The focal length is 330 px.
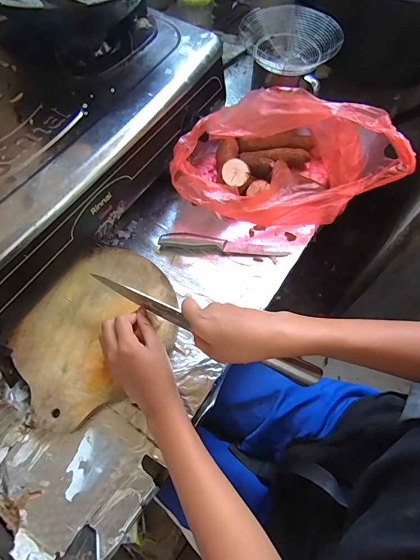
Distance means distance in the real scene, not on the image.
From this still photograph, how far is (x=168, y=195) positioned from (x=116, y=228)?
0.364 ft

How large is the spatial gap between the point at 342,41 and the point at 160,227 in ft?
1.53

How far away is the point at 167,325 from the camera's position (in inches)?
19.20

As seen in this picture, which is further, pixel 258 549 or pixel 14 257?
pixel 14 257

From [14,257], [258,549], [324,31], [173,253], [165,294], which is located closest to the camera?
[258,549]

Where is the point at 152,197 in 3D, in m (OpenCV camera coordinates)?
(-0.104, -0.149, 0.603)

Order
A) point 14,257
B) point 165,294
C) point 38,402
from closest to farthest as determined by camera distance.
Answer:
point 14,257, point 38,402, point 165,294

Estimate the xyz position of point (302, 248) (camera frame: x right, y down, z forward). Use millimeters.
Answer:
(157, -53, 566)

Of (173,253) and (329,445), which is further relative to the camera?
(173,253)

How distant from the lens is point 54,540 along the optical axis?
38.4 centimetres

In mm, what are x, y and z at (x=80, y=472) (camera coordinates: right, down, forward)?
(-162, 241, 418)

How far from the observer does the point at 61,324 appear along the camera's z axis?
48.5 centimetres

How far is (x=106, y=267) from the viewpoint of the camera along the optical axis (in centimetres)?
52.9

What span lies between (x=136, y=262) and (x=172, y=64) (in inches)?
12.72

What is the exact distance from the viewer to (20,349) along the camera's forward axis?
466mm

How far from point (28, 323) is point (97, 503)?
25.5 centimetres

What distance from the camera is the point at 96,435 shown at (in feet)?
1.41

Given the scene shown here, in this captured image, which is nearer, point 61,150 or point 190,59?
point 61,150

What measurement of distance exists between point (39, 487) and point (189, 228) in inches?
16.71

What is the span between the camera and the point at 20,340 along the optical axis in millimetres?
471

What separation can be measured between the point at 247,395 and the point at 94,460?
0.23 metres

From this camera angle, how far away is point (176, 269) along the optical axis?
552 millimetres

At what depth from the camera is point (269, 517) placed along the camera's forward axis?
1.439 ft
